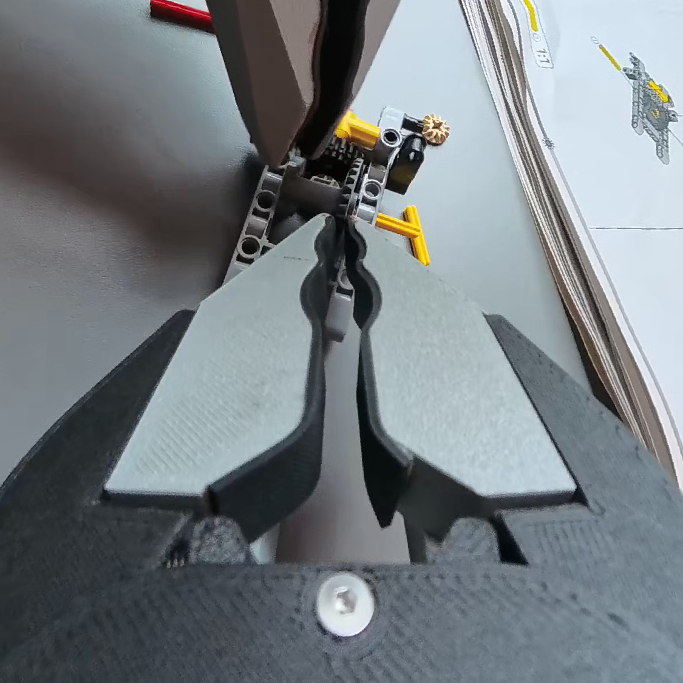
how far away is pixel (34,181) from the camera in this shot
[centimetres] Somewhere near 13.9cm.
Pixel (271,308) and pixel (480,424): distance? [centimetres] About 4.5cm apart.
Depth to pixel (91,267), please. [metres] The camera is 0.141m from pixel (91,267).
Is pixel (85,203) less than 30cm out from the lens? Yes
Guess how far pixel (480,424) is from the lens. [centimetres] It's 7.7cm away.
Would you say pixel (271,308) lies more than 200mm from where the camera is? No
